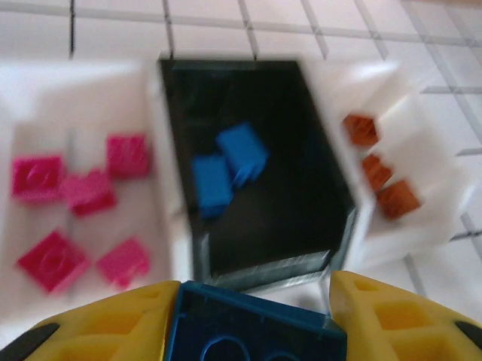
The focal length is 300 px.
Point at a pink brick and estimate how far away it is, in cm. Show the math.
Pixel: (56, 262)
Endpoints: (37, 245), (73, 281)
Size in the image = √((73 - 37)² + (281 - 245)²) = 51 px
Actual size ≈ 3.5 cm
Depth = focal length · actual size / size in the image = 300 · 3.5 / 51 = 20.6 cm
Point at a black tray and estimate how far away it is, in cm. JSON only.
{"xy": [282, 229], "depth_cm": 26.8}
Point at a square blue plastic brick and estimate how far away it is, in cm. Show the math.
Pixel: (246, 154)
Endpoints: (234, 127), (255, 179)
Size in the image = √((255 - 234)² + (179 - 127)²) = 56 px
Actual size ≈ 5.1 cm
Depth = focal length · actual size / size in the image = 300 · 5.1 / 56 = 27.3 cm
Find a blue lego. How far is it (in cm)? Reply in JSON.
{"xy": [220, 323], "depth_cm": 7.7}
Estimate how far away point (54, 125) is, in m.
0.25
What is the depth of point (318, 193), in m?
0.23
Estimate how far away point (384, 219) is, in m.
0.30
